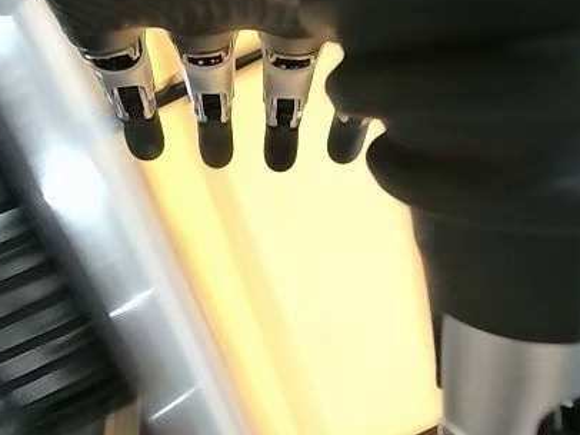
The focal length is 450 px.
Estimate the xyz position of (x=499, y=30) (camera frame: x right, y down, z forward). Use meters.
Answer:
(0.020, -0.018, 0.048)

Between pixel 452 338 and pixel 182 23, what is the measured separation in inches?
2.73

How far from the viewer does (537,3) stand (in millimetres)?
45

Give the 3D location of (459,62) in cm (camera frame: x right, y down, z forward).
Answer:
(1.7, -1.6, 5.0)

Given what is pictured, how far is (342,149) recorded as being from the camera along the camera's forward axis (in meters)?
0.162

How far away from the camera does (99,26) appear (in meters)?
0.083

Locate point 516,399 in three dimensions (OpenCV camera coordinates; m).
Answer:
(0.030, 0.024, 0.061)

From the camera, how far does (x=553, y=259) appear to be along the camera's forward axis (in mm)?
53

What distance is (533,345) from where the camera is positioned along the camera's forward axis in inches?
2.25

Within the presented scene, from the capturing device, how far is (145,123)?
0.155 meters

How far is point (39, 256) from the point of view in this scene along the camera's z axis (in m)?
0.225

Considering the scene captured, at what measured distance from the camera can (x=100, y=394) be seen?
9.82 inches

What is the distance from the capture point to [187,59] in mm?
127

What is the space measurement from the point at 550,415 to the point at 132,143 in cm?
14.5
